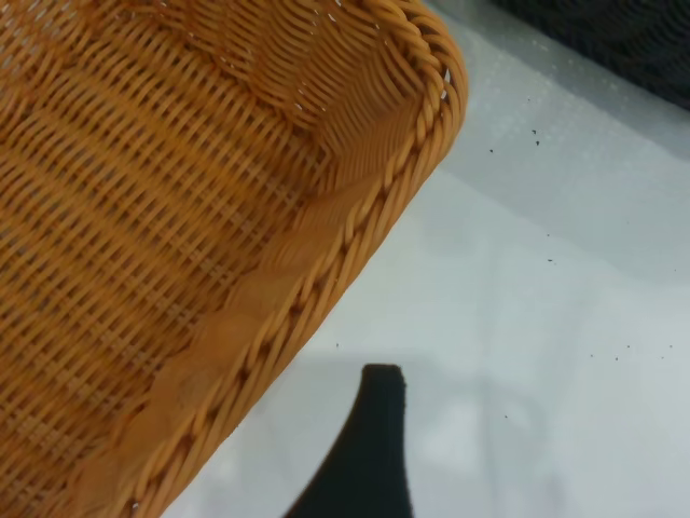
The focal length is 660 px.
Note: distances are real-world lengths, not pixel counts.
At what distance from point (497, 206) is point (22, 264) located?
0.677 ft

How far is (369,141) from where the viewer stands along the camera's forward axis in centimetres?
26.1

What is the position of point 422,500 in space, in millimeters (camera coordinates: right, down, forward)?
(29, 98, 280)

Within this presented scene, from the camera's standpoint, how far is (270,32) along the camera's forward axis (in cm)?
26.6

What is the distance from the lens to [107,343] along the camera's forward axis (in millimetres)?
272

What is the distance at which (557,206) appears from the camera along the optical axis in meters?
0.307

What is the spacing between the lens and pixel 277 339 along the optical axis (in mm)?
210

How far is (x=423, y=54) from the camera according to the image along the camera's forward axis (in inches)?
8.86

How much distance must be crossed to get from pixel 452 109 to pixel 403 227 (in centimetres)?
8.6

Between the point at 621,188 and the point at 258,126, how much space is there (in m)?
0.170

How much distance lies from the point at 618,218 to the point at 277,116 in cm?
16.3

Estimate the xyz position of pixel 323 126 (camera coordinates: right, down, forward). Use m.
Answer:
(-0.012, -0.061, 0.287)

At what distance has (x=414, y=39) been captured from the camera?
0.225m

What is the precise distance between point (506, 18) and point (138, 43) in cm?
17.1

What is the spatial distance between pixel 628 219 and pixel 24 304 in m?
0.266

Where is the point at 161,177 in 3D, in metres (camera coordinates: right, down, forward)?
(-0.082, -0.038, 0.284)

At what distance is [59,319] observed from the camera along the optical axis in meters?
0.270

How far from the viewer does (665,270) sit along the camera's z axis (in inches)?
12.04
